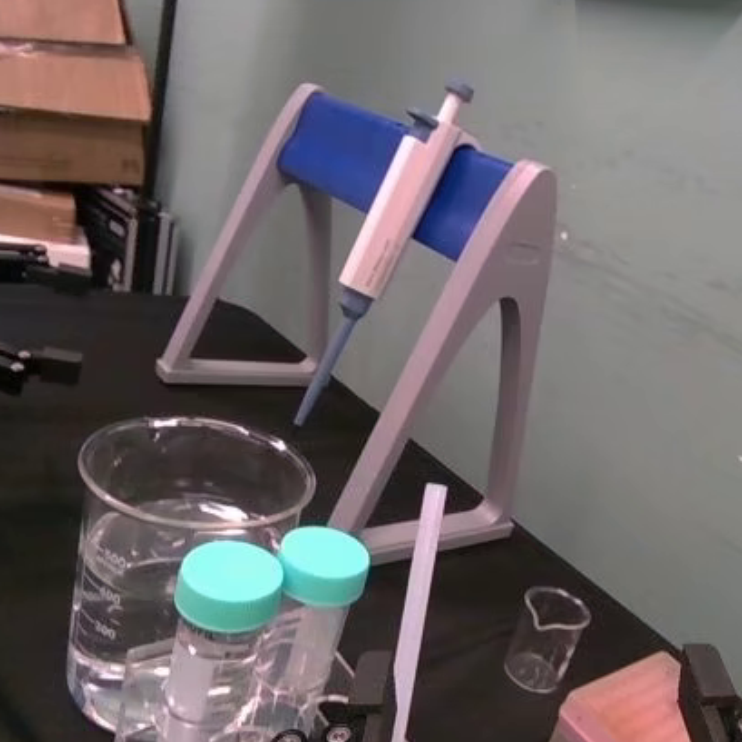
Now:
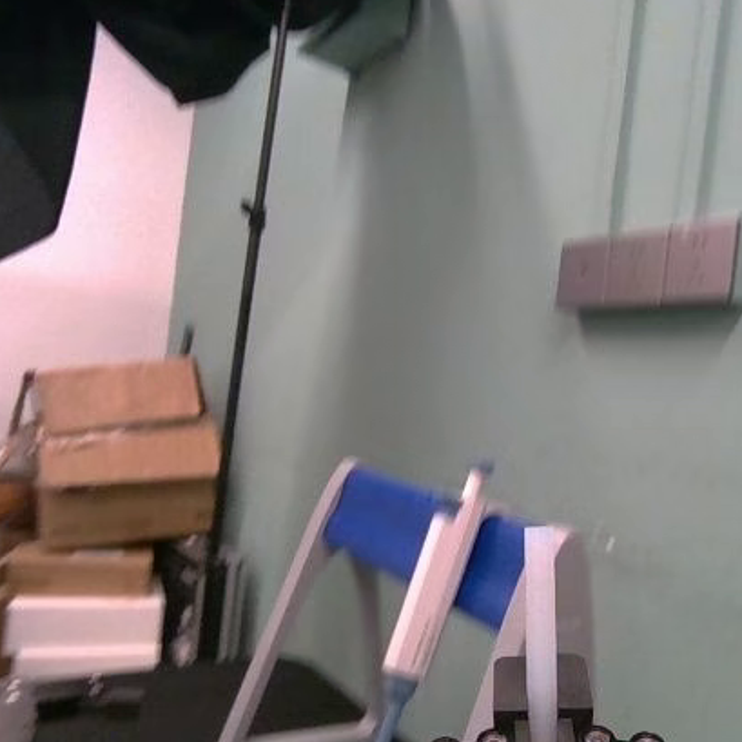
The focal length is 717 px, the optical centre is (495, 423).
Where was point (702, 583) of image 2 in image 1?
[647, 283]
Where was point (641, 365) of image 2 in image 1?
[634, 45]
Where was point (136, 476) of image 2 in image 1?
[53, 106]
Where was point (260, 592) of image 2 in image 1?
[194, 252]
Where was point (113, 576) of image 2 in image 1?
[32, 215]
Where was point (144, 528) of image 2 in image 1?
[63, 170]
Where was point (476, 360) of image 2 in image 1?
[452, 16]
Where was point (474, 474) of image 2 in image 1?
[451, 98]
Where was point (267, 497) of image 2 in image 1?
[203, 155]
